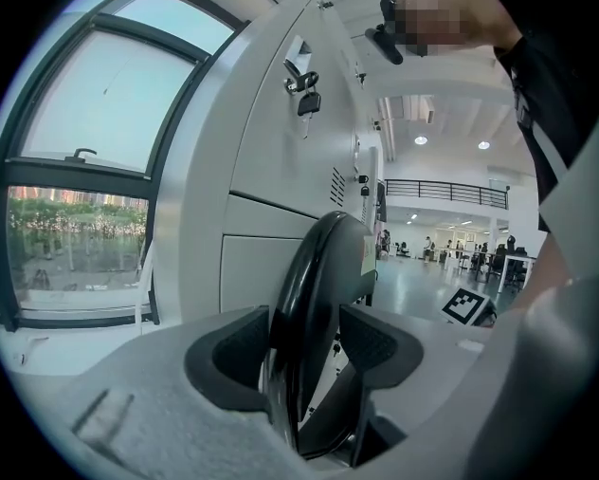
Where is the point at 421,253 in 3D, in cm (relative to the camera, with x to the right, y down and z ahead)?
(596.0, 71.7, 577.8)

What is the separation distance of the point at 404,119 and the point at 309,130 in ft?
20.98

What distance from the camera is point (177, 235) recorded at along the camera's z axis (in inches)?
2.74

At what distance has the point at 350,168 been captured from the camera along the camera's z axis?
301mm

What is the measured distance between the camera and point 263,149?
0.11 meters

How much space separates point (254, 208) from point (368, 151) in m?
0.56

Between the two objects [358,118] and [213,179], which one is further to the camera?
[358,118]

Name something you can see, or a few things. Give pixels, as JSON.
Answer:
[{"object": "window", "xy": [81, 186]}]

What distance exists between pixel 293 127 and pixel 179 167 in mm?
118

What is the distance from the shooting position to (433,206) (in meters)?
4.74

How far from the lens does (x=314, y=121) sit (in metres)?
0.16

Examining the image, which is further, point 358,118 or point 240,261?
point 358,118

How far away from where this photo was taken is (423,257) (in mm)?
5728

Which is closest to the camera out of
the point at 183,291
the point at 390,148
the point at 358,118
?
the point at 183,291

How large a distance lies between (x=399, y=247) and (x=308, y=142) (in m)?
8.04

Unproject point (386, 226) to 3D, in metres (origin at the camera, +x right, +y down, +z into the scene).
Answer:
(4.421, -0.682, 6.641)

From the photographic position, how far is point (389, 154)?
5295 millimetres

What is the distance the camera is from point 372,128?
22.17 inches
